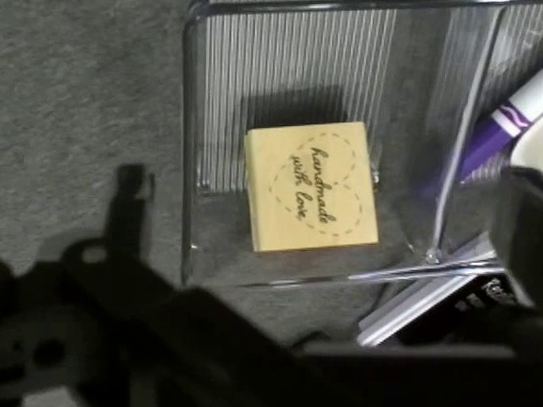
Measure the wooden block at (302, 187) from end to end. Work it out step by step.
Real span ≈ 5.5 cm
Endpoints: (247, 191), (372, 182)
Span in pixels = √((372 − 247)² + (191 − 182)²) = 125 px
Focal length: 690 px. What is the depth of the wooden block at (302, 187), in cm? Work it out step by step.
Depth = focal length × real span ÷ span in pixels = 690 × 5.5 ÷ 125 = 30.4 cm
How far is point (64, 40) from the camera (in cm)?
28.0
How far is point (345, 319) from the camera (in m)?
0.385
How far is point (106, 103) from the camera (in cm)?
29.7
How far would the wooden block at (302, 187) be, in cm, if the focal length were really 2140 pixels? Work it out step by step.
Depth = focal length × real span ÷ span in pixels = 2140 × 5.5 ÷ 125 = 94.2 cm
